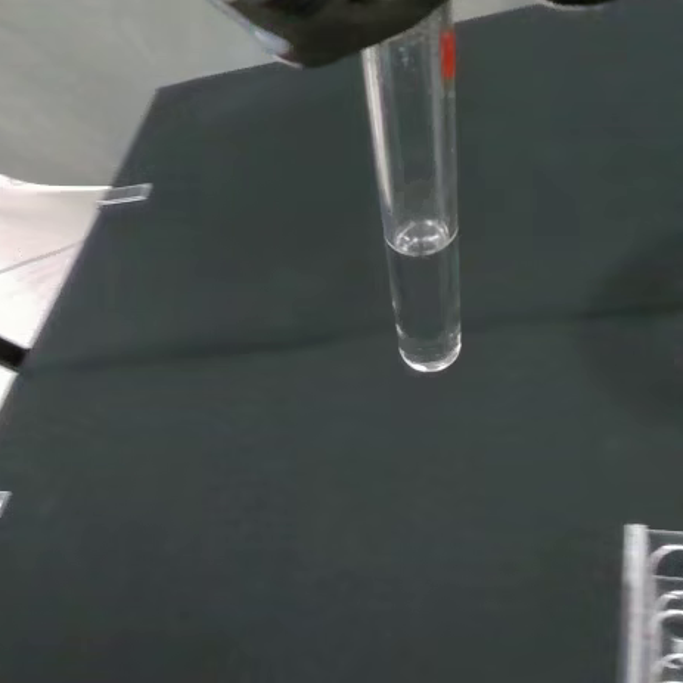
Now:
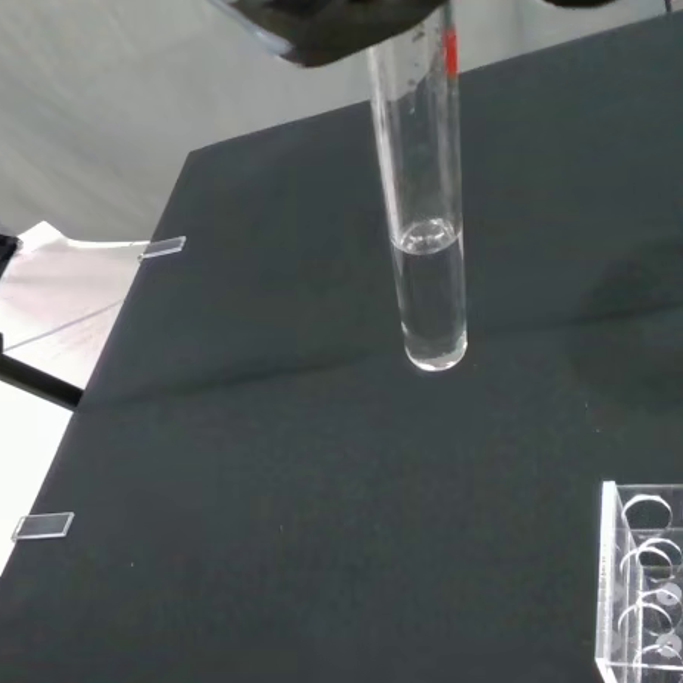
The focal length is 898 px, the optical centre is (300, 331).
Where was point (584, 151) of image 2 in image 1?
[603, 120]
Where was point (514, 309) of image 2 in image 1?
[516, 296]
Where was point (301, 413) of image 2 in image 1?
[270, 399]
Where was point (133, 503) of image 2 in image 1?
[74, 489]
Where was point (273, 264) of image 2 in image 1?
[247, 224]
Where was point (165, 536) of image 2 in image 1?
[108, 530]
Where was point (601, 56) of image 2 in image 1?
[624, 15]
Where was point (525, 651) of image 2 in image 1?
out of view
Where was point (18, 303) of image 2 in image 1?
out of view
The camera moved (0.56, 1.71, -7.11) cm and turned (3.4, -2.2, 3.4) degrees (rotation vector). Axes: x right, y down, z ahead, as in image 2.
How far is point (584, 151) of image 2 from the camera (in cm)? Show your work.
Same point in image 1: (603, 120)
Lens distortion: small
Corrected for the turn = (603, 120) rotated by (-3.4, 2.2, -3.4) degrees = (626, 155)
Parallax in x = 626 - 584 = 42 px
Pixels from centre = 626 - 300 = 326 px
Depth = (focal length * move right - pixels from centre * move ahead) / parallax = (898 * 0.56 - 326 * (-7.11)) / 42 = (502.88 - (-2317.86)) / 42 = 2820.74 / 42 = 67.2 cm
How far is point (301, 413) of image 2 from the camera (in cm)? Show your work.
Same point in image 1: (270, 399)
Lens distortion: small
Corrected for the turn = (270, 399) rotated by (-3.4, 2.2, -3.4) degrees = (310, 453)
Parallax in y = 453 - 413 = 40 px
Pixels from centre = 453 - 331 = 122 px
Depth = (focal length * move down - pixels from centre * move ahead) / parallax = (898 * 1.71 - 122 * (-7.11)) / 40 = (1535.58 - (-867.42)) / 40 = 2403 / 40 = 60.1 cm
